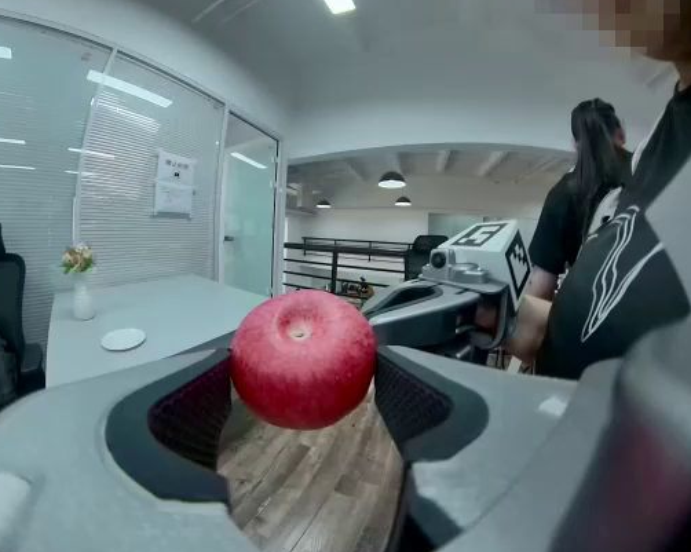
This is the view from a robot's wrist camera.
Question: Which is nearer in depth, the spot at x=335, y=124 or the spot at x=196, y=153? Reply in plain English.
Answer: The spot at x=196, y=153 is closer.

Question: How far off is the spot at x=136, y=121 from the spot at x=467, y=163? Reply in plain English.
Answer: Straight line: 20.2 ft.

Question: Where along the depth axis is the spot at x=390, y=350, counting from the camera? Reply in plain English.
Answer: Close to 0.3 ft.

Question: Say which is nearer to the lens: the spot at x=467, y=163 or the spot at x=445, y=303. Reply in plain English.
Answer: The spot at x=445, y=303, it seems.

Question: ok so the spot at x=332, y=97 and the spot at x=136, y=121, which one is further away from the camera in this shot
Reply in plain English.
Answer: The spot at x=332, y=97 is the farther one.

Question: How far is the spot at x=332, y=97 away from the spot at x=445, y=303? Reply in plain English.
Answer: Roughly 10.1 ft.

